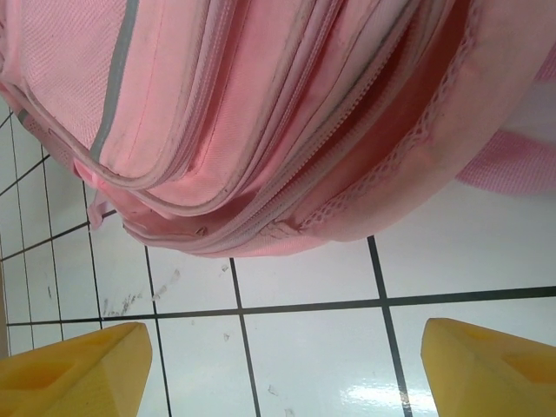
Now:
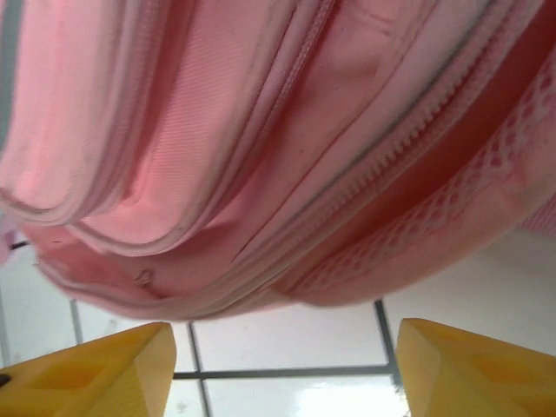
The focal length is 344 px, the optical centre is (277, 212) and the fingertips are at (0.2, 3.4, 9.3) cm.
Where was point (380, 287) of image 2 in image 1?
[353, 218]
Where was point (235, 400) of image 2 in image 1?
[267, 330]
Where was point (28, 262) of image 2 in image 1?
[116, 226]
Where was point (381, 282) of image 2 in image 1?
[355, 216]
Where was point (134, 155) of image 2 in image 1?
[199, 138]
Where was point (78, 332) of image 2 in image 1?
[151, 283]
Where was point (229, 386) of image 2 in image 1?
[263, 318]
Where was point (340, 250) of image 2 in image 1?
[334, 196]
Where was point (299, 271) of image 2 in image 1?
[305, 211]
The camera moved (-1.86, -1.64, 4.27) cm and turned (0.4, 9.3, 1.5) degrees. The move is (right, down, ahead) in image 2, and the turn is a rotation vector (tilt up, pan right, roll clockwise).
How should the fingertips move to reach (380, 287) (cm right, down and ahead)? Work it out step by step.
Same point in image 1: (353, 218)
Lens distortion: small
With the camera's turn undone = (353, 218) rotated by (-0.4, -9.3, -1.5) degrees = (296, 219)
Parallax in x = 296 - 380 = -84 px
Pixels from centre = 296 - 277 = 19 px
Depth = (focal length × move right - pixels from centre × move ahead) / parallax = (344 × (-1.86) - 19 × 4.27) / (-84) = (-639.84 - 81.13) / (-84) = -720.97 / (-84) = 8.6 cm
Right of the camera = (x - centre x) × depth / focal length = (380 - 277) × 8.6 / 344 = 2.6 cm
Down from the camera = (y - centre y) × depth / focal length = (287 - 212) × 8.6 / 344 = 1.9 cm
Offset = (right, down, depth) - fingertips = (2.6, 1.9, 8.6) - (0.2, 3.4, 9.3) = (2.4, -1.5, -0.7) cm
If I closed now, would that point be between the fingertips? maybe
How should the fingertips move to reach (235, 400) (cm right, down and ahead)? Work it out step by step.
Same point in image 1: (267, 330)
Lens distortion: small
With the camera's turn undone = (267, 330) rotated by (-0.4, -9.3, -1.5) degrees = (213, 336)
Parallax in y = 336 - 400 = -64 px
Pixels from centre = 336 - 212 = 124 px
Depth = (focal length × move down - pixels from centre × move ahead) / parallax = (344 × (-1.64) - 124 × 4.27) / (-64) = (-564.16 - 529.48) / (-64) = -1093.64 / (-64) = 17.1 cm
Right of the camera = (x - centre x) × depth / focal length = (235 - 277) × 17.1 / 344 = -2.1 cm
Down from the camera = (y - centre y) × depth / focal length = (400 - 212) × 17.1 / 344 = 9.3 cm
Offset = (right, down, depth) - fingertips = (-2.1, 9.3, 17.1) - (0.2, 3.4, 9.3) = (-2.3, 5.9, 7.8) cm
If I closed now, would that point be between the fingertips? no
